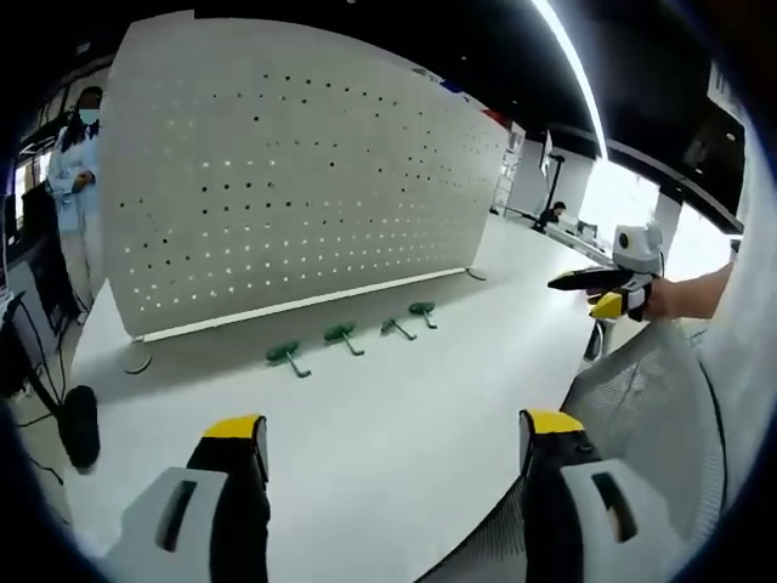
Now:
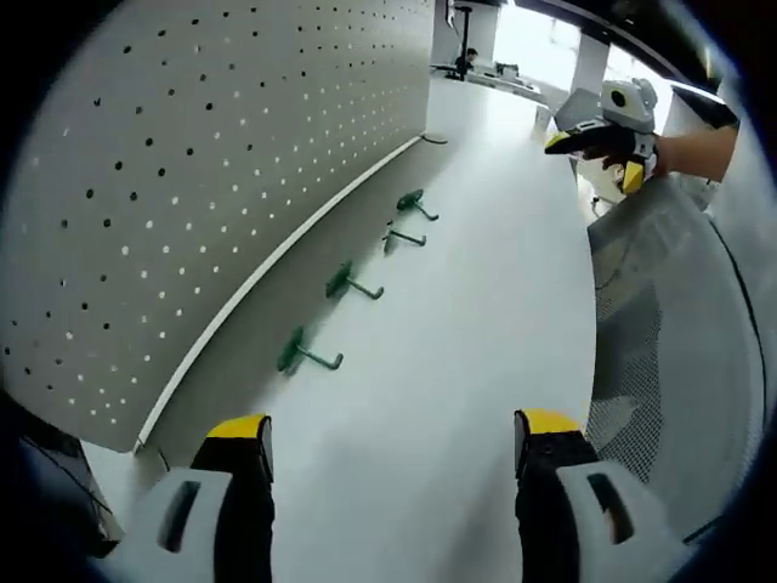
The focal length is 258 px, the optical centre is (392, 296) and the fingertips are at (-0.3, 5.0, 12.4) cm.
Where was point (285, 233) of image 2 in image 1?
[308, 294]
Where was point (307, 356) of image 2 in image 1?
[289, 361]
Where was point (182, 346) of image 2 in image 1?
[201, 314]
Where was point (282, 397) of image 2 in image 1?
[257, 373]
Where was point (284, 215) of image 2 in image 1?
[313, 281]
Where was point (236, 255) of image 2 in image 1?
[266, 286]
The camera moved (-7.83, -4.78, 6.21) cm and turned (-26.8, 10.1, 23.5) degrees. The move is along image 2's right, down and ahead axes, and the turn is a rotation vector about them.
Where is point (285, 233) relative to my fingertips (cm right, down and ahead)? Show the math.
Same point in image 1: (308, 294)
Lens distortion: too large to triangulate
Depth ≈ 26.1 cm
Right of the camera ≈ -11.7 cm
Down from the camera ≈ -7.0 cm
Offset = (right, down, depth) - fingertips = (-11.7, -7.0, 26.1) - (-0.3, 5.0, 12.4) = (-11.4, -12.0, 13.7) cm
Would the fingertips close on that exact spot? no
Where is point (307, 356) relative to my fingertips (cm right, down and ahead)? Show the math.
Same point in image 1: (289, 361)
Lens distortion: too large to triangulate
Depth ≈ 20.1 cm
Right of the camera ≈ -7.0 cm
Down from the camera ≈ 4.9 cm
Offset = (right, down, depth) - fingertips = (-7.0, 4.9, 20.1) - (-0.3, 5.0, 12.4) = (-6.7, -0.1, 7.7) cm
Would the fingertips close on that exact spot? no
